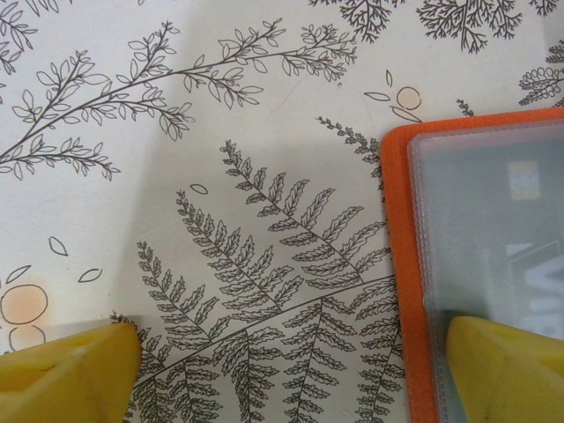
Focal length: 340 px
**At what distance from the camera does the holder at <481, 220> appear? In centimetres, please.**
9.8

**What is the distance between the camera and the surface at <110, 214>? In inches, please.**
3.8

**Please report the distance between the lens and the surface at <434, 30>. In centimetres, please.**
10.5

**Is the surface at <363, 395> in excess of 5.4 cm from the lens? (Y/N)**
Y.

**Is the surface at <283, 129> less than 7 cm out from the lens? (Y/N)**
N.

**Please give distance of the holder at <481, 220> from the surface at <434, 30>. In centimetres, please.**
6.0

